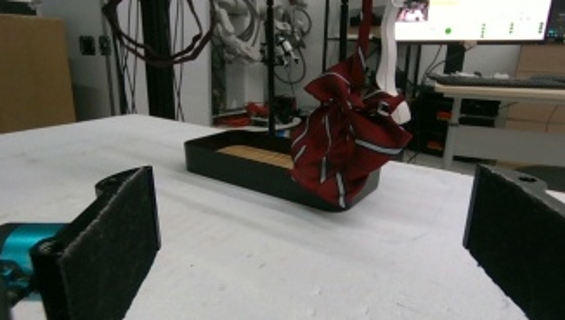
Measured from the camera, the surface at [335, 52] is 327.6 centimetres away.
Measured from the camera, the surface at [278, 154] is 44.3 centimetres away.
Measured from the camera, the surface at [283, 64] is 295.7 centimetres away.
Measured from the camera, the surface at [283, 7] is 313.6 centimetres away.
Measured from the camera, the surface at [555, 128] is 209.0 centimetres away.
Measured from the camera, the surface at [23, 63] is 169.1 centimetres away.
